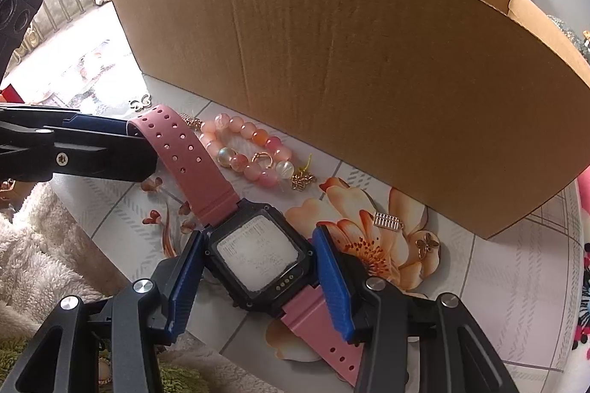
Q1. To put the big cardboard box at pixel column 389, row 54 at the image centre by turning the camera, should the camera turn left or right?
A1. Right

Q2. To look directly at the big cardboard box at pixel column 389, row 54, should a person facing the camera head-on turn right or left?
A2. Left

